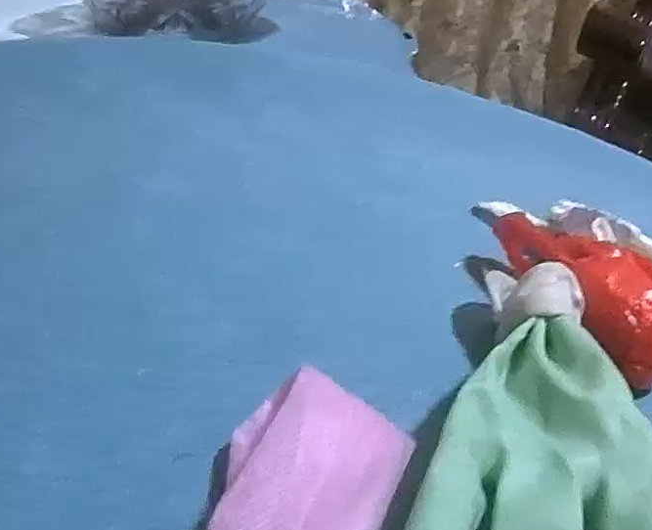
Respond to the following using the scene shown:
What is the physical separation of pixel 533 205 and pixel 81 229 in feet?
0.789

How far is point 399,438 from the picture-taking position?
147 mm

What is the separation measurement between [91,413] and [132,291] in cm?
5.7

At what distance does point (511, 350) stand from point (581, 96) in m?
1.278

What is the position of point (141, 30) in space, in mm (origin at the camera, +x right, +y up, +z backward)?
(-161, 226, -512)

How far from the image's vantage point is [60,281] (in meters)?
0.198

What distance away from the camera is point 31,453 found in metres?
0.138

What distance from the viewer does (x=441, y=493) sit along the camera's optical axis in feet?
0.440

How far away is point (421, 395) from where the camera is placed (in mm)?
186

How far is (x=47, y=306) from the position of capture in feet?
0.611

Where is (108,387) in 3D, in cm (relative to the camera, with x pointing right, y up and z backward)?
(-6.3, -3.4, -16.2)

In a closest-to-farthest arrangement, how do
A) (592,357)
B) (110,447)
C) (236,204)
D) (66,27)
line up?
(110,447)
(592,357)
(236,204)
(66,27)

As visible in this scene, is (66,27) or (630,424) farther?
(66,27)

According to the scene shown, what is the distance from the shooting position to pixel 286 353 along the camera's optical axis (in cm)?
18.9

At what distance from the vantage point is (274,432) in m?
0.128

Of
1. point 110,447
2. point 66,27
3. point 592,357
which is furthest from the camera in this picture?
point 66,27

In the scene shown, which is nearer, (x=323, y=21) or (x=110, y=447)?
(x=110, y=447)

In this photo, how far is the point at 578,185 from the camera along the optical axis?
37.6cm

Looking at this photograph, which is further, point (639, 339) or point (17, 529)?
point (639, 339)

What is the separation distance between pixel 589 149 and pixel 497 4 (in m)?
1.784

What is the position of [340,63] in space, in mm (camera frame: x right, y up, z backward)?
(14, 159, -451)

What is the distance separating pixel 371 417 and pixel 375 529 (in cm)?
2.8

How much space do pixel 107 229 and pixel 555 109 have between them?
6.767ft
